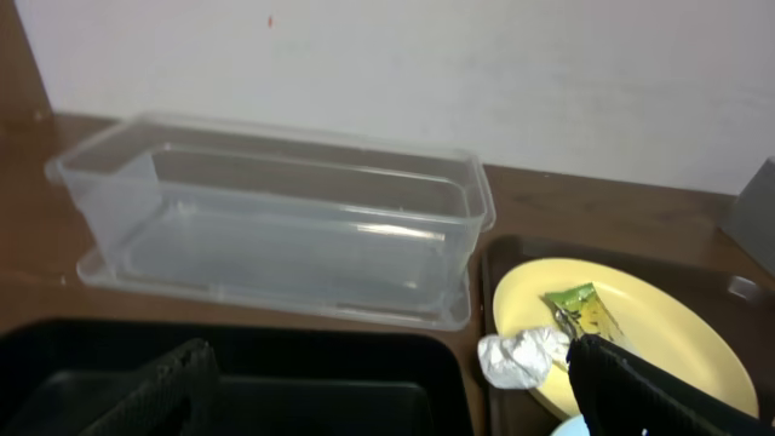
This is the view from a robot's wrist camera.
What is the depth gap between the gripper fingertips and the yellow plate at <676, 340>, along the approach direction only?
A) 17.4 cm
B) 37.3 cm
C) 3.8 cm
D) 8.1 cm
A
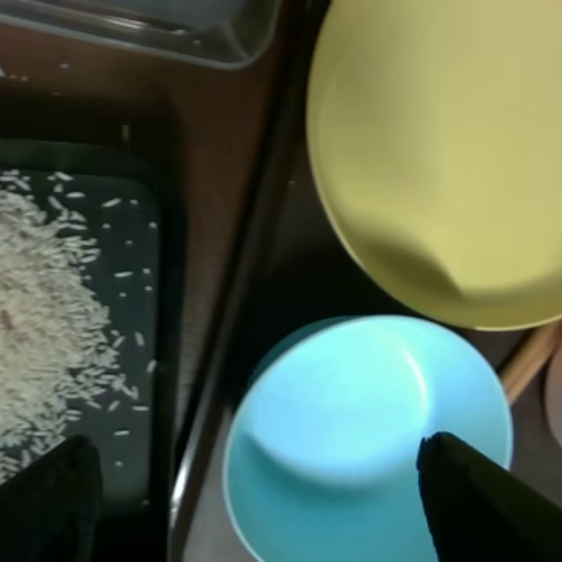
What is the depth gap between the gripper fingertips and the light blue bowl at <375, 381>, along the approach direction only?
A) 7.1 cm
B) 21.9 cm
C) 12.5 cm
C
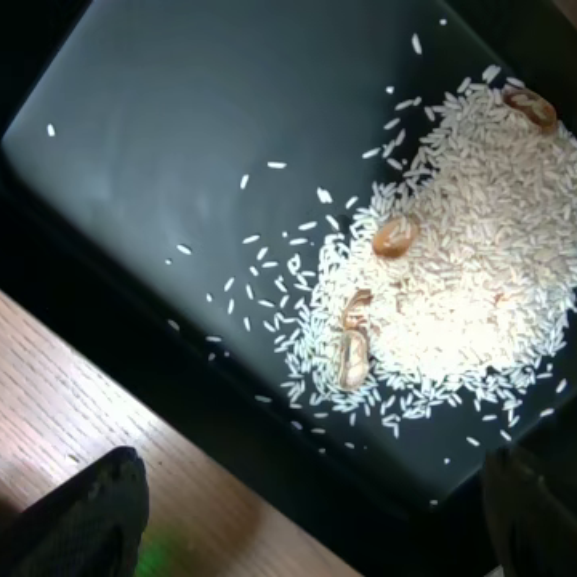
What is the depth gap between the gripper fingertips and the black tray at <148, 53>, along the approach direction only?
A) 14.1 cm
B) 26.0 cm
A
